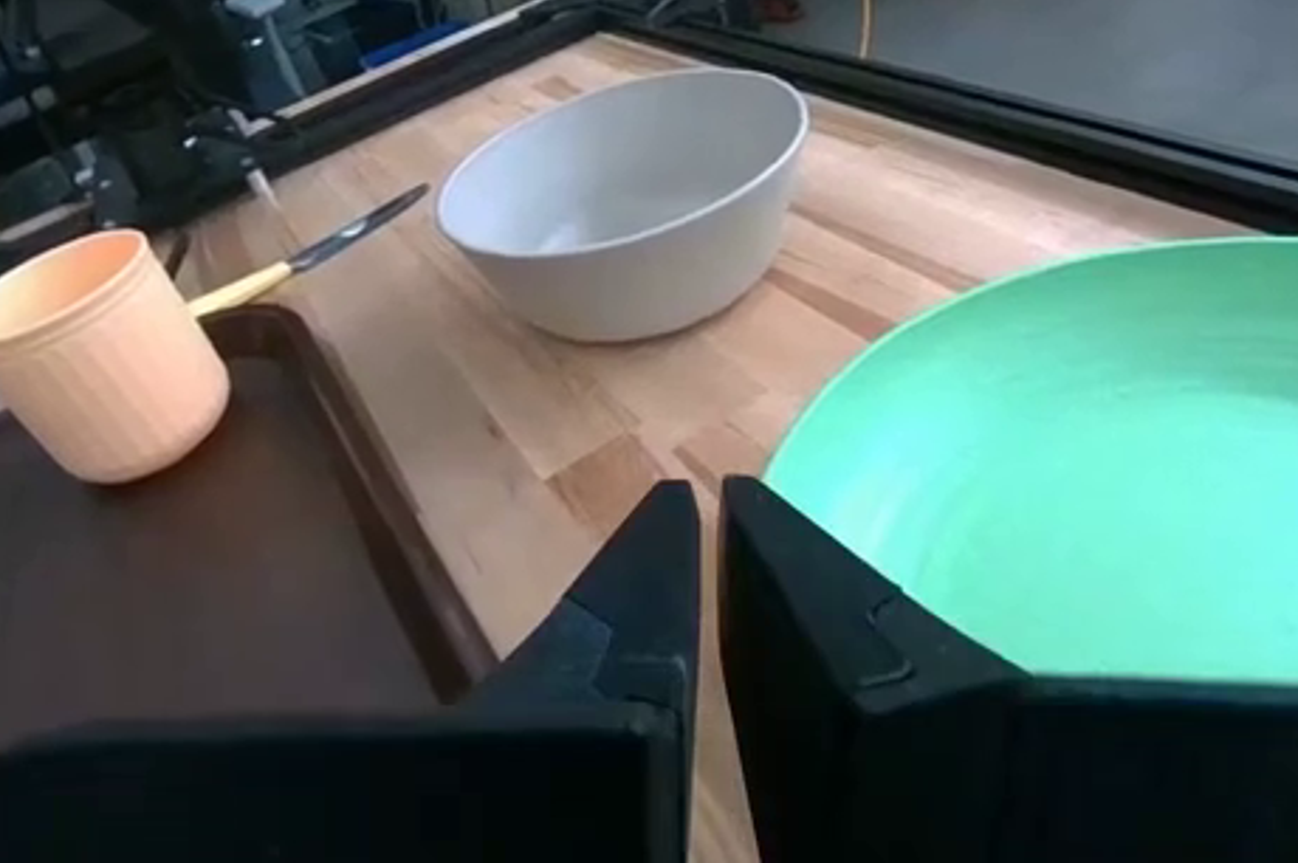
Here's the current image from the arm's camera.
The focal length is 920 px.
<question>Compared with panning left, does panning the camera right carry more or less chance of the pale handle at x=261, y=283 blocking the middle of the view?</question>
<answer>Less</answer>
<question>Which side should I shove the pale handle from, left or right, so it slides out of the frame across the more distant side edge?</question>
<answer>Left</answer>
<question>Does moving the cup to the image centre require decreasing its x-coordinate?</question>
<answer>No</answer>
